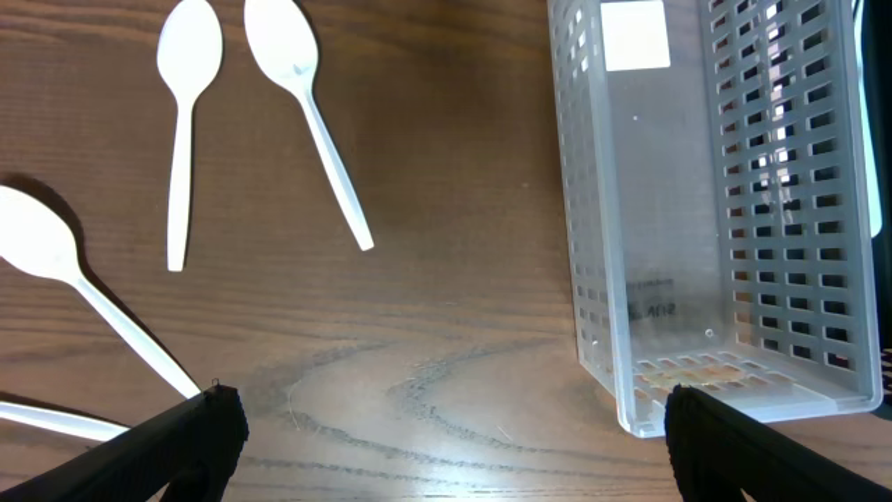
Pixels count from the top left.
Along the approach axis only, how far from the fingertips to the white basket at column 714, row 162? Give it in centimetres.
About 22.7 cm
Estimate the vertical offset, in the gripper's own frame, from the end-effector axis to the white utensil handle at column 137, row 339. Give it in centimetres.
9.7 cm down
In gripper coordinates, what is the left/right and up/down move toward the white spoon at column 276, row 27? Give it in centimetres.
10.7 cm left, 7.5 cm up
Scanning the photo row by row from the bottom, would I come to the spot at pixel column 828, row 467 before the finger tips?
Yes
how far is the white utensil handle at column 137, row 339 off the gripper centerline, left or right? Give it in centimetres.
19.2 cm left
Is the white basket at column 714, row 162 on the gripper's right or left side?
Right
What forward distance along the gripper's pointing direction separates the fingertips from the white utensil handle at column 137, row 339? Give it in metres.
About 0.152 m
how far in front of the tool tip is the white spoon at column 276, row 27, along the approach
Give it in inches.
About 9.5 in
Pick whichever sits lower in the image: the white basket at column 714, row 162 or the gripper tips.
The gripper tips
